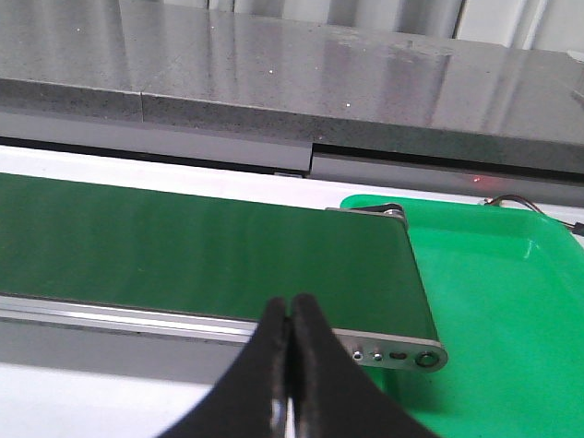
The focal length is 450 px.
How far are the spot at pixel [229, 324] and the spot at pixel [580, 131] from each other?
[A] 1.01 m
[B] 1.83 m
[C] 0.56 m
[D] 0.31 m
Answer:
C
between the spot at pixel [59, 426] and the spot at pixel [387, 197] which is further from camera
[A] the spot at pixel [387, 197]
[B] the spot at pixel [59, 426]
Answer:
A
What's the camera-distance offset of the spot at pixel [180, 121] beyond the spot at pixel [229, 324]?
[A] 2.78 m
[B] 0.27 m
[C] 0.58 m
[D] 1.27 m
Answer:
B
How far is the spot at pixel [66, 332] from me, looking through this camera?
[A] 0.20 m
[B] 0.13 m
[C] 0.52 m
[D] 0.33 m
Answer:
D
dist the spot at pixel [59, 426] to the spot at pixel [387, 197]?
[A] 0.39 m
[B] 0.21 m
Answer:
A
